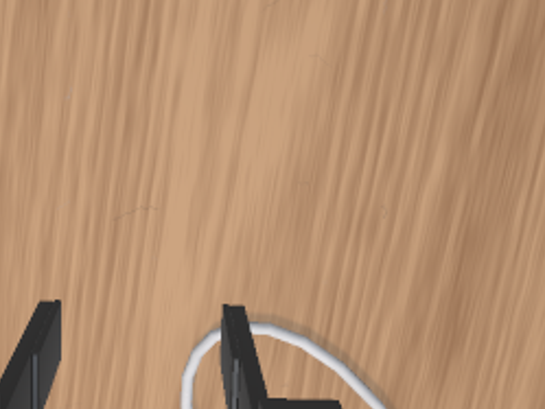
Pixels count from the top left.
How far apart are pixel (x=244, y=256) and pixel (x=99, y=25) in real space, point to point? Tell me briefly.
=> They're about 12.9 centimetres apart.
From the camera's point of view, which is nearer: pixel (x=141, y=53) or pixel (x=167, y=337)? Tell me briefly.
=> Pixel (x=141, y=53) sits closer.
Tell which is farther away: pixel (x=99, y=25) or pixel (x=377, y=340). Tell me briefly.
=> pixel (x=377, y=340)
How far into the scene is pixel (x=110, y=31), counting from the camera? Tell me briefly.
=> Approximately 26.9 centimetres.
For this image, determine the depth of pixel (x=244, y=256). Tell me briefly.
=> Roughly 31.1 centimetres.
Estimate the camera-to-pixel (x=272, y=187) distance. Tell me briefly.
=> It's roughly 30.2 centimetres from the lens.
